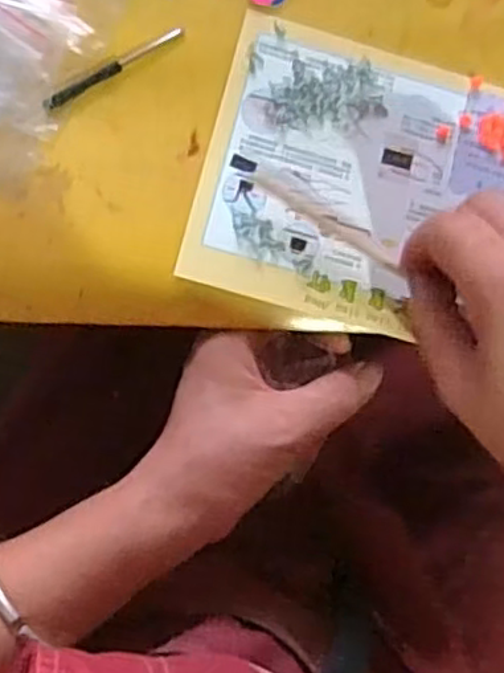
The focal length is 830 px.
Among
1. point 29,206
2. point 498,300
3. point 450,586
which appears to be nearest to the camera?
point 498,300

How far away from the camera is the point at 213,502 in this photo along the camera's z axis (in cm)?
37.3

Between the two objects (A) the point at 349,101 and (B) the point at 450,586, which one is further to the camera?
(B) the point at 450,586

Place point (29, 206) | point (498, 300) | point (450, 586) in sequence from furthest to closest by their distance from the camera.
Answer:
point (450, 586), point (29, 206), point (498, 300)

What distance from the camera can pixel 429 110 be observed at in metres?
0.40

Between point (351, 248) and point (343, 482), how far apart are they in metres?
0.26

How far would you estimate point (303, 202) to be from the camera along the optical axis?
0.39 metres

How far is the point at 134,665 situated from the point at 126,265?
0.574 ft

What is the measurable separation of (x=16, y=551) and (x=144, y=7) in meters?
0.26

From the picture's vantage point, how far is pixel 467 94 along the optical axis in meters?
0.41

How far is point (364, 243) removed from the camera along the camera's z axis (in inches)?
15.48

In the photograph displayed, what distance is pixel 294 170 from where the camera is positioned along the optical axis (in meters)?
0.39

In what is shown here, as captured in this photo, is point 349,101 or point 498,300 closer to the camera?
point 498,300

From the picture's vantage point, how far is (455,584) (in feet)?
1.82

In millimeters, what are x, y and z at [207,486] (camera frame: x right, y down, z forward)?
(-20, 67, 371)

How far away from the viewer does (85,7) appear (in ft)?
1.27

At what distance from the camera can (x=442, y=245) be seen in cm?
32.7

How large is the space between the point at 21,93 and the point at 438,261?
202 millimetres

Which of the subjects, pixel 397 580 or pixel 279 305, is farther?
pixel 397 580

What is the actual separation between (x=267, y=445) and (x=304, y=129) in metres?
0.15

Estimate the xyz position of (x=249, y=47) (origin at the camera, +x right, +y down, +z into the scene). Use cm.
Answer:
(-0.1, -14.1, 39.7)

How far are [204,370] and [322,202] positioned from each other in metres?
0.10

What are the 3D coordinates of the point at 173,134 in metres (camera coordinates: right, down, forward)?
(-0.037, -0.096, 0.387)
